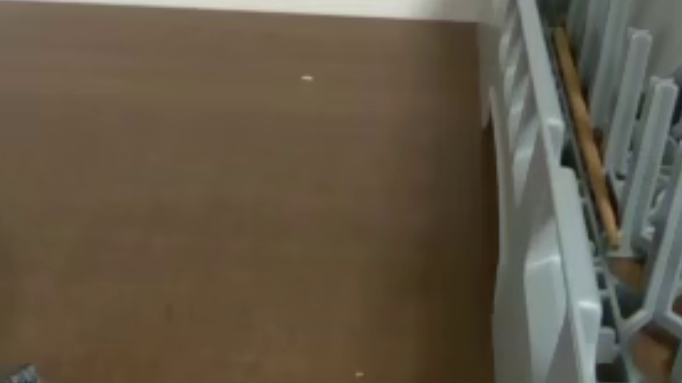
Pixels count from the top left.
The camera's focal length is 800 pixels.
Is the spot at 95,45 in excess of 200 mm from the lens? Return a boolean.
=> True
What depth does the camera see the spot at 149,184 at (mm)?
=> Approx. 433 mm.
distance camera the spot at 391,255
Answer in mm.
=> Approx. 384 mm.
What depth does the camera see the spot at 601,240 at (mm)?
=> Approx. 361 mm.
Compute the depth of the spot at 67,30 in camera coordinates. Answer in mm.
=> Approx. 587 mm.
Estimate how far from the lens the spot at 589,186 is. Answer in mm.
=> Approx. 393 mm.
